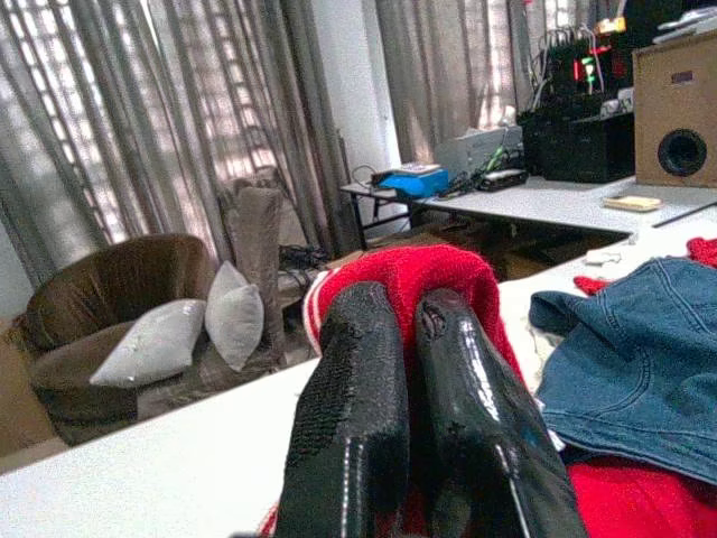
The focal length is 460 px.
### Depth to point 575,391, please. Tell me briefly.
Its depth is about 41.2 centimeters.

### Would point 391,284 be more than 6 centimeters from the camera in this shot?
yes

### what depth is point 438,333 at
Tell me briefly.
It's roughly 7.5 centimeters from the lens.

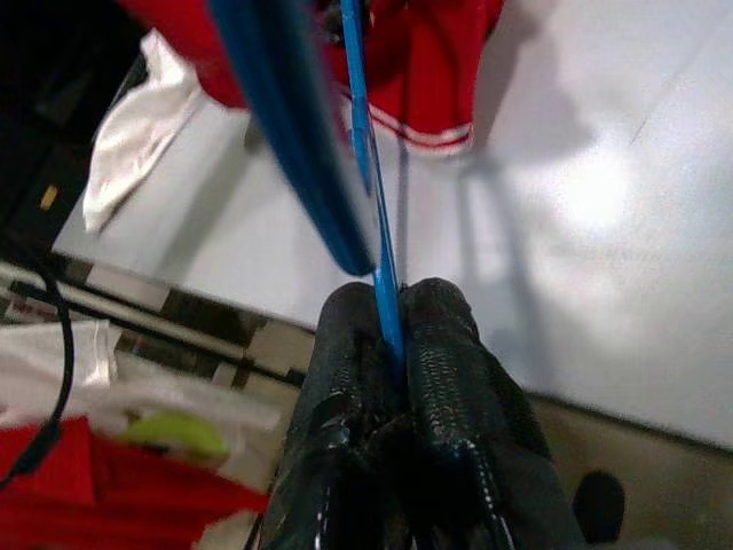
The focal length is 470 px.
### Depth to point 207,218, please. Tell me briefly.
Its depth is about 37.1 centimeters.

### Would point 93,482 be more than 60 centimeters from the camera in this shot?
yes

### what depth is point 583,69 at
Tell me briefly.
It's roughly 17.6 centimeters from the lens.

